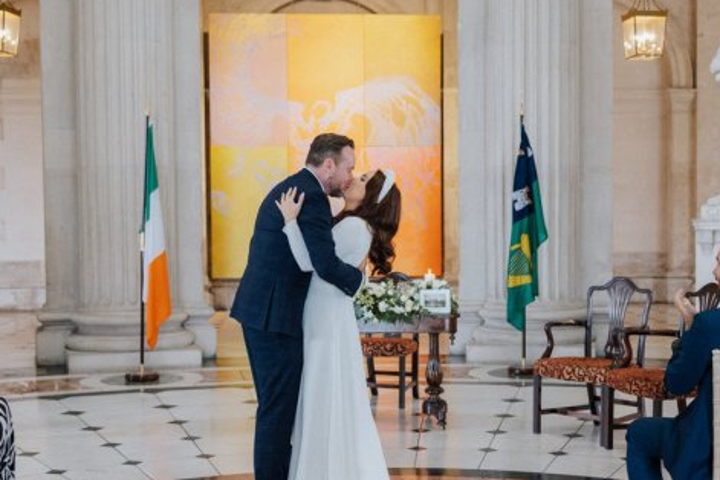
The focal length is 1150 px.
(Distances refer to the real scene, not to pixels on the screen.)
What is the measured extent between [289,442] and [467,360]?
5762 mm

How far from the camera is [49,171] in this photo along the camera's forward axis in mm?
10638

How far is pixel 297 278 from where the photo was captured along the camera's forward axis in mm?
5006

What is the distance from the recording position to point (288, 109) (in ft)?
53.0

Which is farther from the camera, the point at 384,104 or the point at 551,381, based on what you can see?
the point at 384,104

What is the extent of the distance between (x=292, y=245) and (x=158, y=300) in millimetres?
4930

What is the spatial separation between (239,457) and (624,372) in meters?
2.29

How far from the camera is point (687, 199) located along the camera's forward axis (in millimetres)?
17589

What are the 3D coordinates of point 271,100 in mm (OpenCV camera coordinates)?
(-1237, -1952, 16119)

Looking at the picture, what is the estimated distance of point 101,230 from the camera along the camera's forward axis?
1032 centimetres

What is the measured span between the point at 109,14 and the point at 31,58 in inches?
299

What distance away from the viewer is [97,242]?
10.3m

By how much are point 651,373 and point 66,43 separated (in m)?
6.57

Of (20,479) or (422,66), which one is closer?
(20,479)

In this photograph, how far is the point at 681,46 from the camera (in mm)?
17493

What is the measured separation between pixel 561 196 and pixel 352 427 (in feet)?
19.9

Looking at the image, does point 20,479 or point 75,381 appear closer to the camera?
point 20,479

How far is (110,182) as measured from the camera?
10310 mm

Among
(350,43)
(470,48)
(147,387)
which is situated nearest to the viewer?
(147,387)

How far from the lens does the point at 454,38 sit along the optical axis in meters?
17.1

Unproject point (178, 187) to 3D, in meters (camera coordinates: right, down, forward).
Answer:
(-1.71, -0.49, 10.84)

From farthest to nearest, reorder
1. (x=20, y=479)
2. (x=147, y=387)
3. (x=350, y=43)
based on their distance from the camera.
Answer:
(x=350, y=43)
(x=147, y=387)
(x=20, y=479)

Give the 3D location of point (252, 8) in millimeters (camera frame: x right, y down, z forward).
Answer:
(-1589, -3439, 17163)
